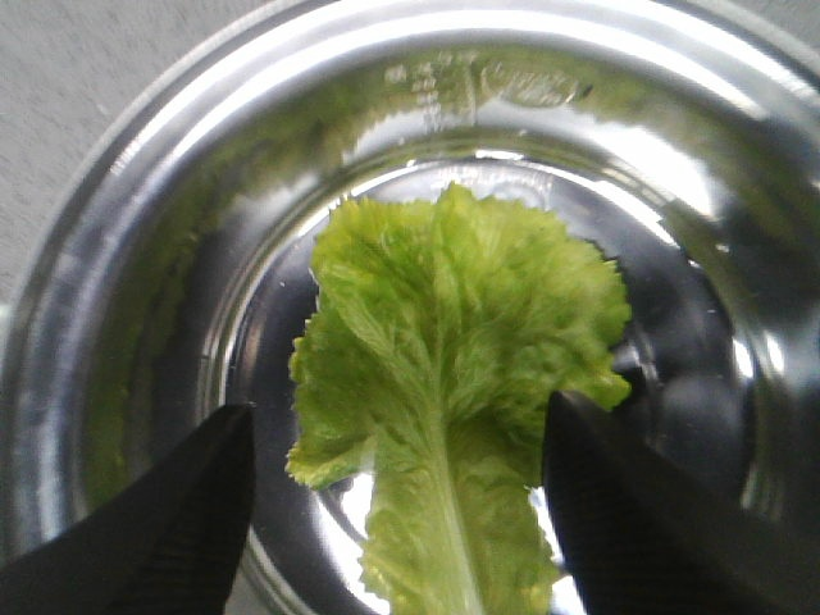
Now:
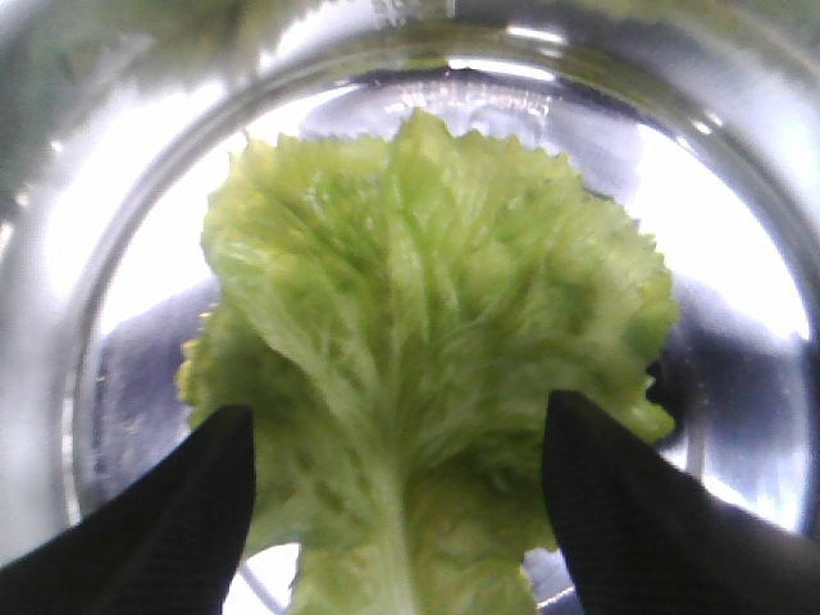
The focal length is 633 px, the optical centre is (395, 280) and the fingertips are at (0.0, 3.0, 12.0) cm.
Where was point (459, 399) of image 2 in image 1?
[482, 368]
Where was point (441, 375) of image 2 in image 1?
[470, 353]
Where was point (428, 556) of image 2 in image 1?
[464, 478]
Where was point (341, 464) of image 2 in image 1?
[403, 414]
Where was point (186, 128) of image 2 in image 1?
[296, 199]
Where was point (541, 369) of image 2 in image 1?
[537, 350]
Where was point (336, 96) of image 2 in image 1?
[396, 176]
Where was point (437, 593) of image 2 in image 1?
[470, 506]
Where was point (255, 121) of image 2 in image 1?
[342, 193]
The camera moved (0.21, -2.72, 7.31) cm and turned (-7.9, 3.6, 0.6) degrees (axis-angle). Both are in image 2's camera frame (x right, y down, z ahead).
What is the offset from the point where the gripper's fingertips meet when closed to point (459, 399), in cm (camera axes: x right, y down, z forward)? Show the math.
Match in image 1: (482, 368)
Lens distortion: small
Without the rotation = (482, 368) rotated by (7.9, -3.6, -0.6) degrees = (442, 279)
Parallax in y = 279 - 399 = -120 px
Pixels from centre = 279 - 280 = -1 px
Depth = (focal length * move down - pixels from centre * move ahead) / parallax = (633 * (-2.72) - (-1) * 7.31) / (-120) = (-1721.76 - (-7.31)) / (-120) = -1714.45 / (-120) = 14.3 cm
Right of the camera = (x - centre x) * depth / focal length = (459 - 395) * 14.3 / 633 = 1.4 cm
Down from the camera = (y - centre y) * depth / focal length = (399 - 280) * 14.3 / 633 = 2.7 cm
From the fingertips = (right, down, depth) - fingertips = (1.4, 2.7, 14.3) - (0.0, 3.0, 12.0) = (1.4, -0.3, 2.3) cm
Is that point where the fingertips would close? no
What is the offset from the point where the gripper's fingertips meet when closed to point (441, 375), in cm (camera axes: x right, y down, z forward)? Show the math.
Match in image 1: (470, 353)
Lens distortion: small
Without the rotation = (470, 353) rotated by (7.9, -3.6, -0.6) degrees = (430, 265)
Parallax in y = 265 - 375 = -110 px
Pixels from centre = 265 - 280 = -15 px
Depth = (focal length * move down - pixels from centre * move ahead) / parallax = (633 * (-2.72) - (-15) * 7.31) / (-110) = (-1721.76 - (-109.65)) / (-110) = -1612.11 / (-110) = 14.7 cm
Right of the camera = (x - centre x) * depth / focal length = (441 - 395) * 14.7 / 633 = 1.1 cm
Down from the camera = (y - centre y) * depth / focal length = (375 - 280) * 14.7 / 633 = 2.2 cm
From the fingertips = (right, down, depth) - fingertips = (1.1, 2.2, 14.7) - (0.0, 3.0, 12.0) = (1.1, -0.8, 2.7) cm
Is that point where the fingertips would close? no
